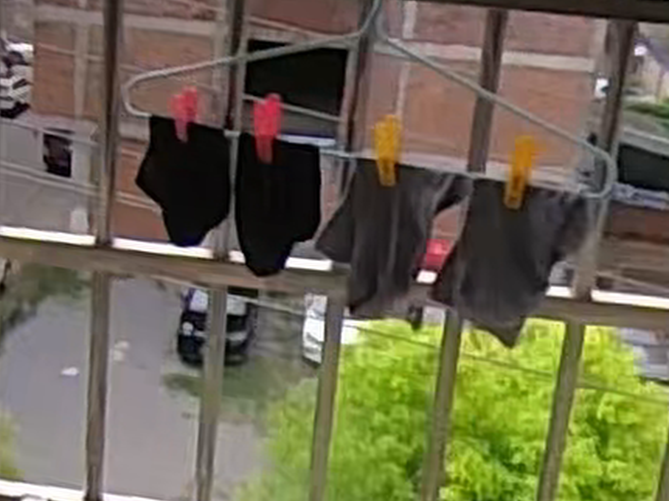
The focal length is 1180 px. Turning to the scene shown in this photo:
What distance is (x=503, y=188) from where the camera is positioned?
89.1 centimetres

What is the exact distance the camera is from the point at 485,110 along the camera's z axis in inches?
39.45

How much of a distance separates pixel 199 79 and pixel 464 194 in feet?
0.82

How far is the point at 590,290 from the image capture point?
40.76 inches

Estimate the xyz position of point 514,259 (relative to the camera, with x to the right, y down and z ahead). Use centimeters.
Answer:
(13.6, 0.7, 90.1)

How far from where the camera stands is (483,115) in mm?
1010

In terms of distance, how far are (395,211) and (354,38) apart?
0.17 m

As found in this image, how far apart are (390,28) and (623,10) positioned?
0.629 feet

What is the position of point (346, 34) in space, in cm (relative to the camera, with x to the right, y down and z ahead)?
(1.1, -18.7, 101.3)

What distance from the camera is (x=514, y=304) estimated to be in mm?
910

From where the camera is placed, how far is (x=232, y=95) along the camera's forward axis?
1.00 meters

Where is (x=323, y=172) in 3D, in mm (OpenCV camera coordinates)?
(-9, -64, 967)

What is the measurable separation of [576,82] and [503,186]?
0.969ft

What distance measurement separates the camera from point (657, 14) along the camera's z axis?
975 mm

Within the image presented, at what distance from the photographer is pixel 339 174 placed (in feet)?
3.18

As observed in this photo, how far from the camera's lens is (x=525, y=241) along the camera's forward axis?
894mm
